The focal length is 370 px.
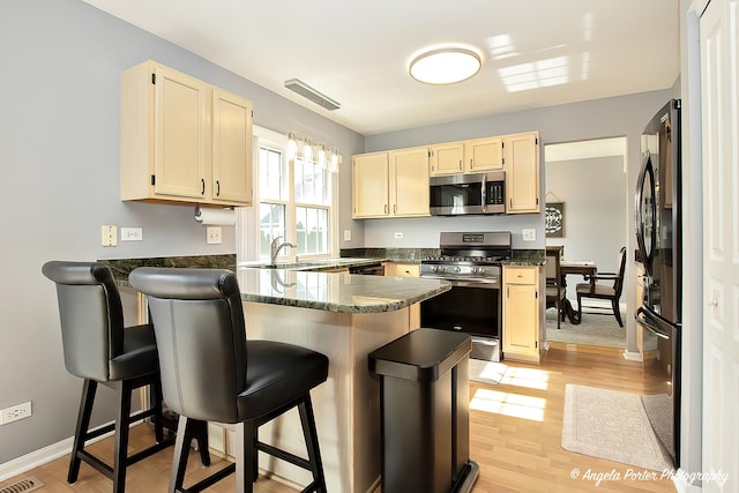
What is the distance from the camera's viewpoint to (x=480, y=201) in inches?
154

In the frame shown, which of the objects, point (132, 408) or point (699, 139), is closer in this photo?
point (699, 139)

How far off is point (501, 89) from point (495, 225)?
4.79 ft

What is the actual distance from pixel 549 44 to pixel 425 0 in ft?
3.60

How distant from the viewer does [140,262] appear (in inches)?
95.3

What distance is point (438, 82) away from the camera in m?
3.07

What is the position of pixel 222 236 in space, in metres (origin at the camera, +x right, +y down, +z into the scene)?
(-1.20, -0.08, 3.02)

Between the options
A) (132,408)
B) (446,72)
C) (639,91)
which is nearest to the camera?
(132,408)

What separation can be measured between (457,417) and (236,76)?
306cm

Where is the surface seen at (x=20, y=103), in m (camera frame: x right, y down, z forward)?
(-1.80, -0.74, 1.91)

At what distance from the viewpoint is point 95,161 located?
221 cm

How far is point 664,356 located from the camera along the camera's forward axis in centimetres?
192

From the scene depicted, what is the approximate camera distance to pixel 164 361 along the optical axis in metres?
1.22

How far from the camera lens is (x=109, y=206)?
2.28 m

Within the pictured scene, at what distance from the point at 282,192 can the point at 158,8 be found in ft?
5.86

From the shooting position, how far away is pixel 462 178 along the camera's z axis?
13.1 ft

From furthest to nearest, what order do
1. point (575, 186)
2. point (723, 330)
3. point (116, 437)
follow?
point (575, 186) → point (116, 437) → point (723, 330)

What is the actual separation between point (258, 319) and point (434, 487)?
1.04 meters

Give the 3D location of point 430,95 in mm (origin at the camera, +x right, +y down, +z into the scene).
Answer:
(591, -1474, 3609)

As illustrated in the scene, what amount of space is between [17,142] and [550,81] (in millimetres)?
3823

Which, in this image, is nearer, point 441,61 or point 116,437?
point 116,437

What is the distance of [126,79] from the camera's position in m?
2.29

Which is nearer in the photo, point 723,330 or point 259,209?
point 723,330
